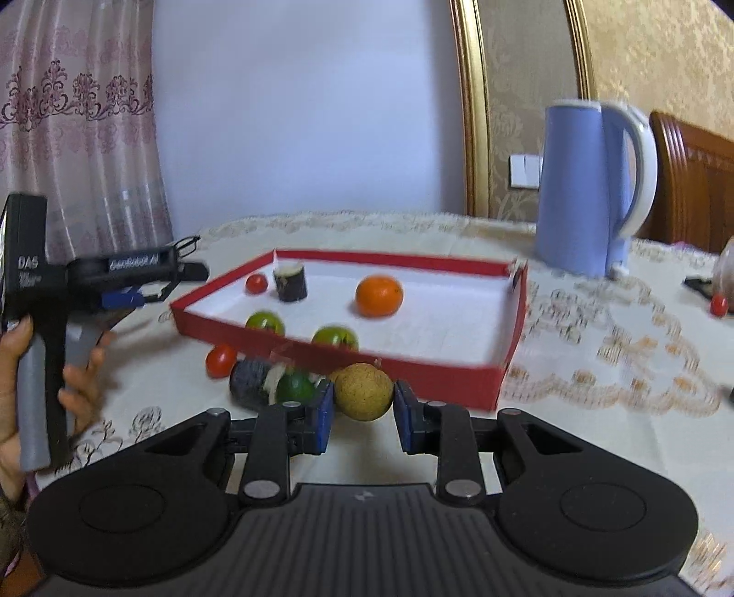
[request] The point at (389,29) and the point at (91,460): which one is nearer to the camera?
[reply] The point at (91,460).
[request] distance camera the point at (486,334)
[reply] 280 millimeters.
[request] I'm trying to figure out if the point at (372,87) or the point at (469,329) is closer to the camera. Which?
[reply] The point at (469,329).
